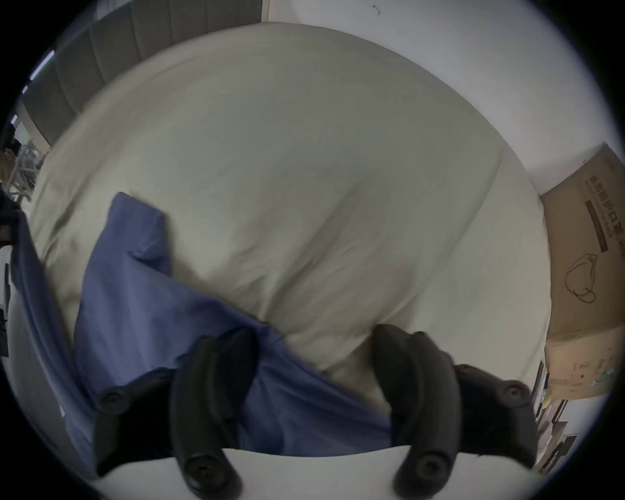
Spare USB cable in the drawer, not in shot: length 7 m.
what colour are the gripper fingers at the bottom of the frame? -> The gripper fingers are black.
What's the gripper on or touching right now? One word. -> Fabric
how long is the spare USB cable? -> 7 m
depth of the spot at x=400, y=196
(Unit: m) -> 0.111 metres.
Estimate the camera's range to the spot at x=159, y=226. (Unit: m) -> 0.097 metres.
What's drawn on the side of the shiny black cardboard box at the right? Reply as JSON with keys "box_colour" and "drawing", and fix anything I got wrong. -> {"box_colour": "brown, not black", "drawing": "outline of a face mask"}
